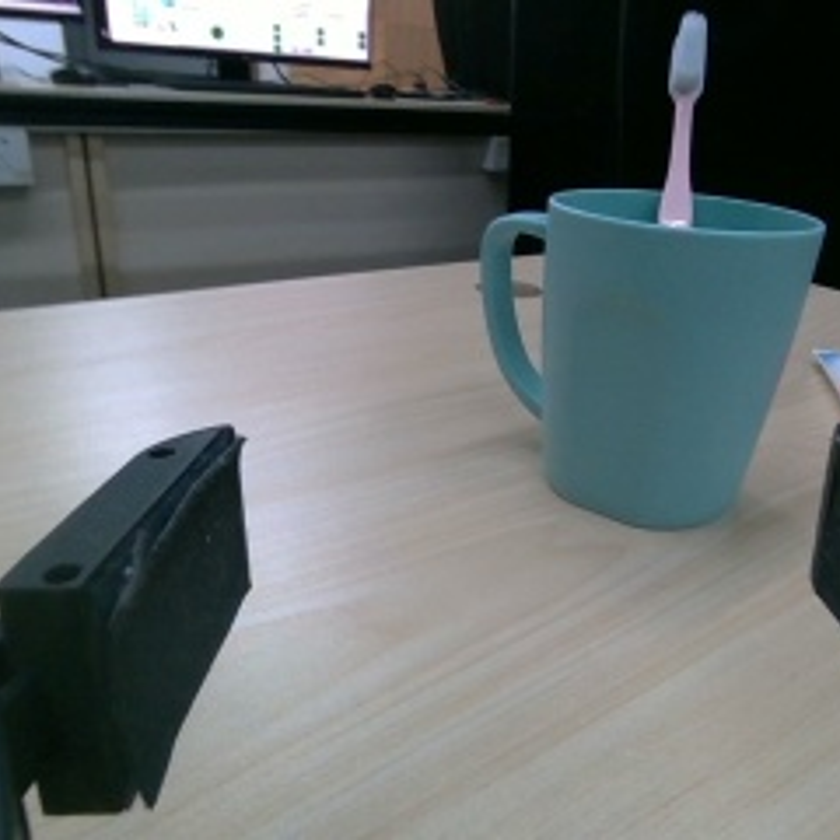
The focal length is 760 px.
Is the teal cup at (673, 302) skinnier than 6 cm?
Nope.

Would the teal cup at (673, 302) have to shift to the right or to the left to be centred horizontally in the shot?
Left.

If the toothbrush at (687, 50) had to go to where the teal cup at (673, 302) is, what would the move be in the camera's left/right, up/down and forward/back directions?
2.4 cm left, then 10.5 cm down, then 6.5 cm back.

